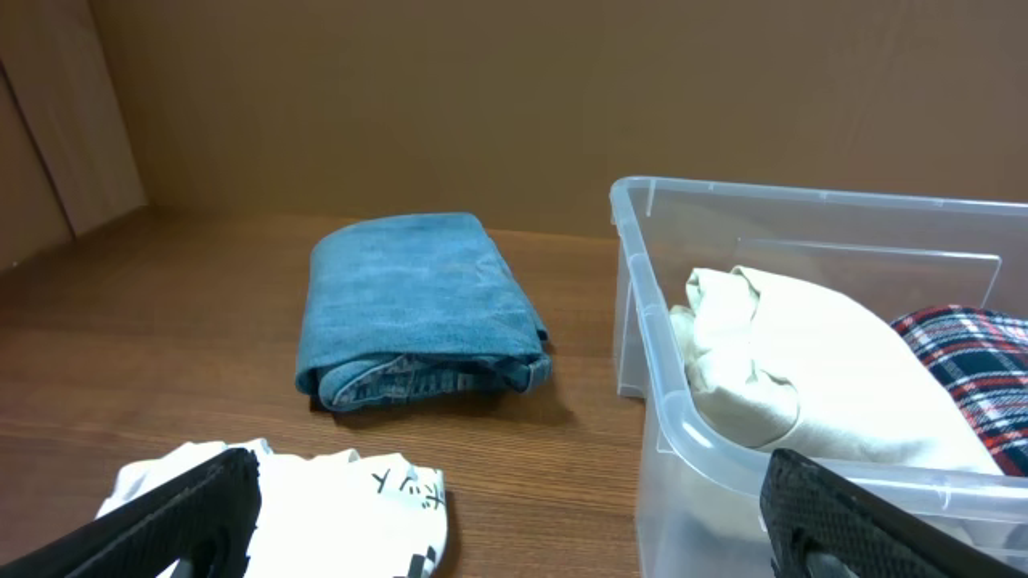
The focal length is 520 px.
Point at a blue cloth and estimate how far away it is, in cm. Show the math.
Pixel: (423, 323)
Endpoints: (303, 321), (524, 297)
Apparent span = sqrt((524 - 303)**2 + (321 - 297)**2) = 222 px
Actual span ~ 16.4 cm
Depth = focal length * actual span / apparent span = 520 * 16.4 / 222 = 38.4 cm
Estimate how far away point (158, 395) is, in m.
0.351
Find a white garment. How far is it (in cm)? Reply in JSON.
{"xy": [350, 521], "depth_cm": 24.3}
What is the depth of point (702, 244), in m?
0.389
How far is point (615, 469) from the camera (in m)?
0.316
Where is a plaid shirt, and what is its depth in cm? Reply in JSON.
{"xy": [966, 339], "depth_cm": 33.3}
